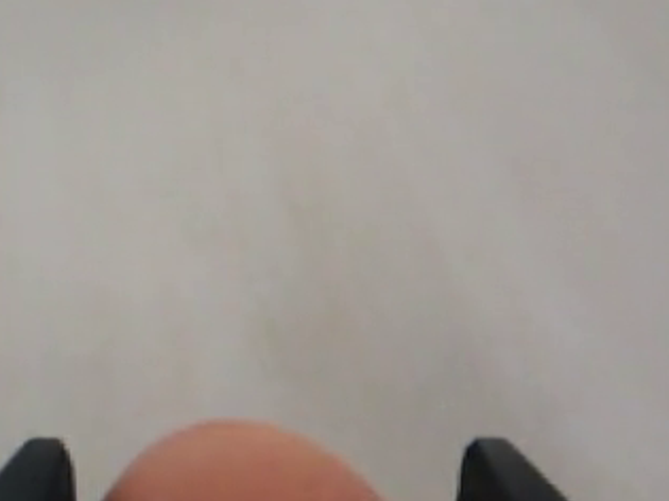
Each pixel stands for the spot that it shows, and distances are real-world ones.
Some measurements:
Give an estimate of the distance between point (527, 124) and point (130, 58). 20.0 cm.
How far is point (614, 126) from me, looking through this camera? 51.8 cm.
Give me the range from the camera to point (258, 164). 47.1 cm.
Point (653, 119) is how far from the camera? 52.4 cm.
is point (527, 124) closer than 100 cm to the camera Yes.
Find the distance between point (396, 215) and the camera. 45.4 cm.
